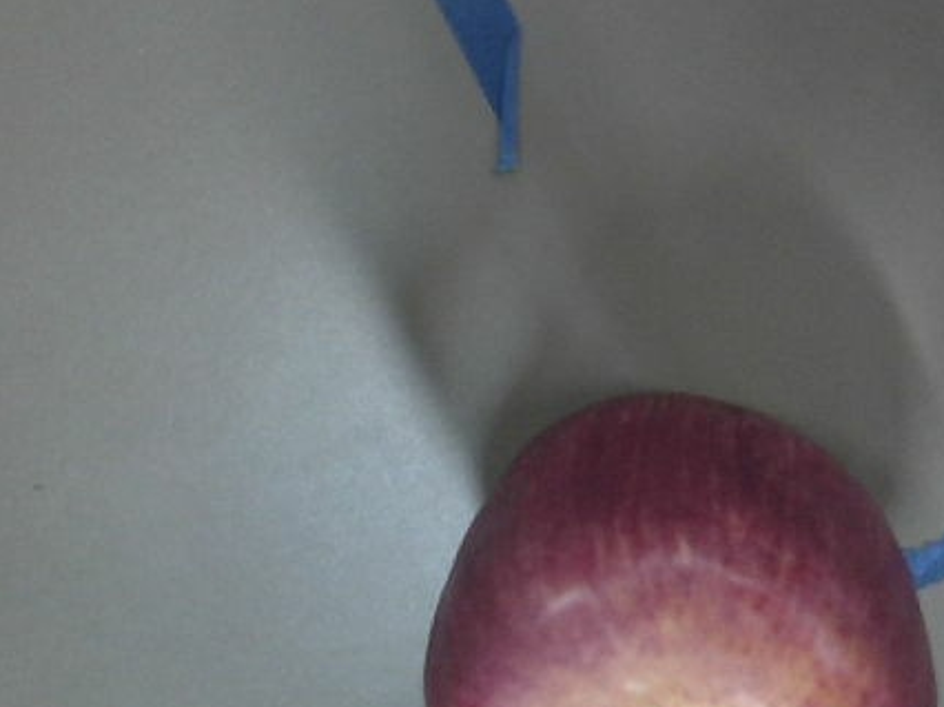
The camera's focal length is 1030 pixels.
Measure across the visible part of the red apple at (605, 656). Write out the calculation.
True size ~ 7.0 cm
Edge pixels: (426, 656), (929, 656)
Size in the image = 929 - 426 = 503 px
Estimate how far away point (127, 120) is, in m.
0.17
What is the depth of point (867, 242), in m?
0.17
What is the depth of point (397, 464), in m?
0.19
